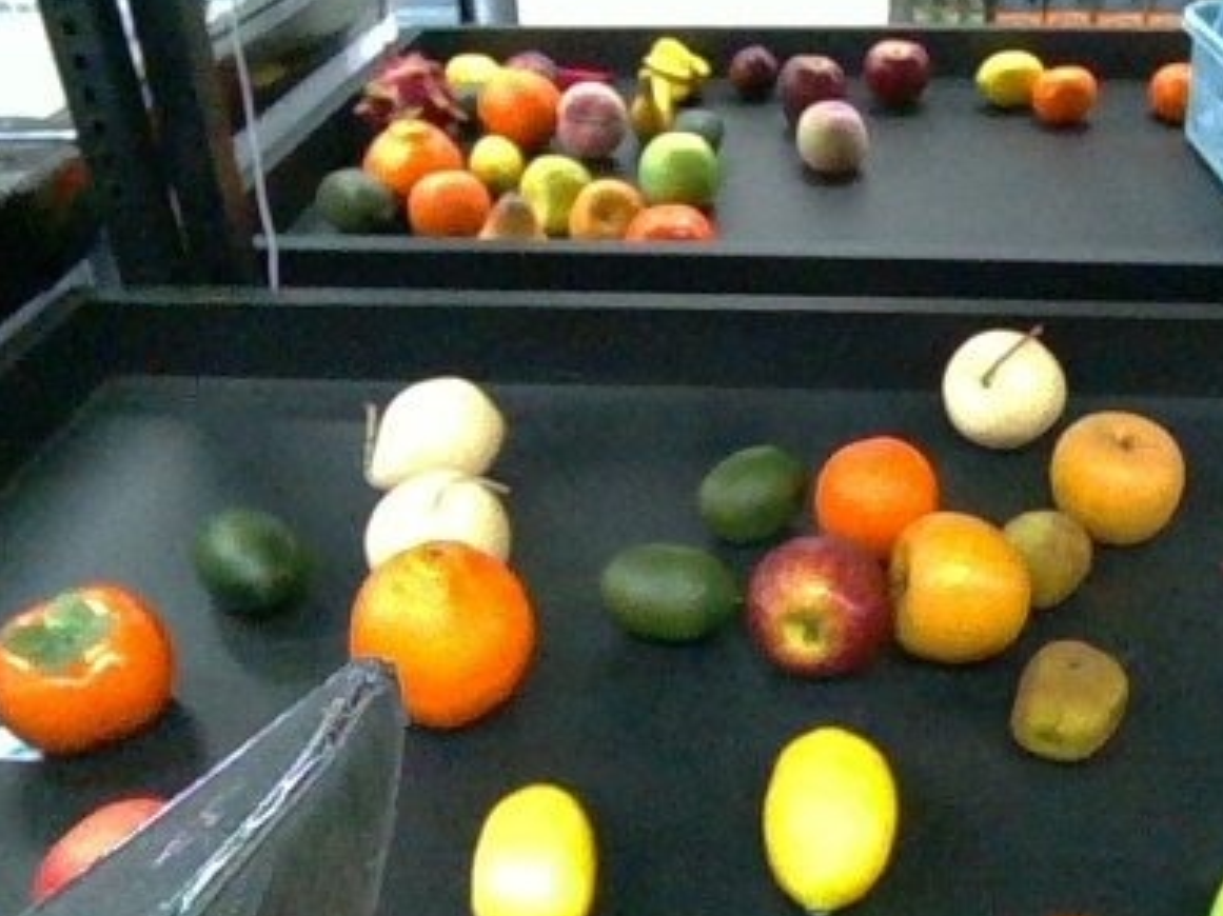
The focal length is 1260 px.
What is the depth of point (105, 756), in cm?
66.1
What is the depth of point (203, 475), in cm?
88.7
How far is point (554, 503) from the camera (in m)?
0.86
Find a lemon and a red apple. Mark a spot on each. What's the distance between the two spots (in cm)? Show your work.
Lemon: pixel (835, 807), depth ≈ 56.8 cm
Red apple: pixel (820, 608), depth ≈ 68.2 cm
Difference across the image ≈ 7.4 cm
Depth difference = 68.2 - 56.8 = 11.4 cm
Straight-line distance = √(difference across the image² + depth difference²) = √(7.4² + 11.4²) = 13.6 cm
